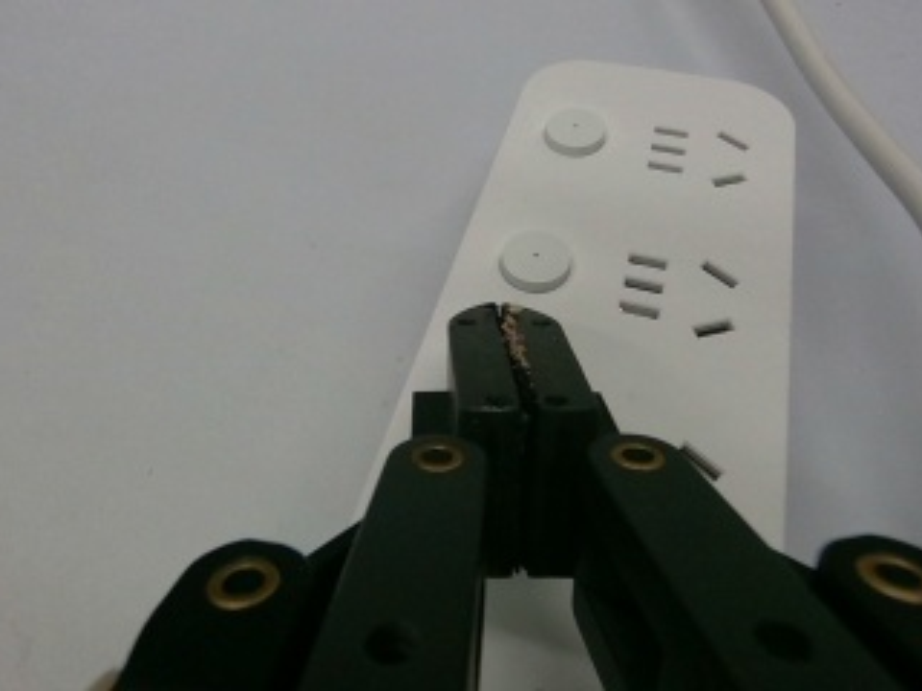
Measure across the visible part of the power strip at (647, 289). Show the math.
Physical span ≈ 6.6 cm
Edges: (461, 247), (787, 321)
Span in the image = sqrt((787 - 461)^2 + (321 - 247)^2) = 334 px
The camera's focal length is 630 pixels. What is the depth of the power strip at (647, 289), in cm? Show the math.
Depth = focal length * physical span / span in the image = 630 * 6.6 / 334 = 12.4 cm
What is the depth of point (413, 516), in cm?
6.3
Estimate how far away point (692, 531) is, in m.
0.060
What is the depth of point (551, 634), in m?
0.084
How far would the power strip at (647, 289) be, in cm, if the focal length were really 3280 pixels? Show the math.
Depth = focal length * physical span / span in the image = 3280 * 6.6 / 334 = 64.8 cm
